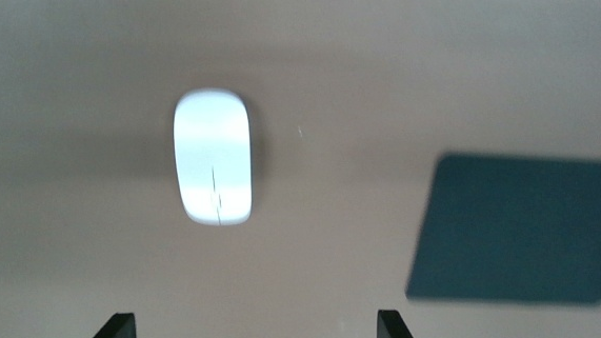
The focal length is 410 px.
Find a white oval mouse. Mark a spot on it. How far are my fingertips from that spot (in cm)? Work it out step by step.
Where the fingertips would meet: at (258, 318), depth ≈ 16.4 cm
White oval mouse: at (212, 134), depth ≈ 31.8 cm
Ahead = object depth − fingertip depth = 31.8 − 16.4 = 15.4 cm
Right of the fingertips ≈ -4.6 cm
Down from the fingertips ≈ -8.6 cm
Total distance = √(ahead² + right² + down²) = √(15.4² + (-4.6)² + (-8.6)²) = 18.2 cm
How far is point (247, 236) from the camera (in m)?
0.377
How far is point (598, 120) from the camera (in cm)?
33.1
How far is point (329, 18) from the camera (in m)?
0.293
